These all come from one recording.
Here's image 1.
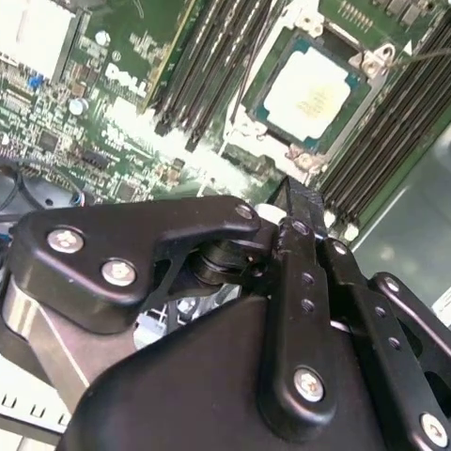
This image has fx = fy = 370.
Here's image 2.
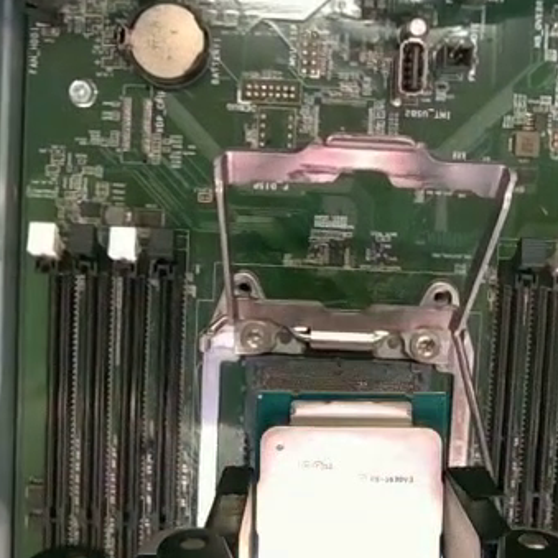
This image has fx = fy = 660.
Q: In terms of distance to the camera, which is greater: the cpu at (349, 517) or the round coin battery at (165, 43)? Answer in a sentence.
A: The farther one is the round coin battery.
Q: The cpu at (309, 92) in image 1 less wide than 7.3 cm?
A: Yep
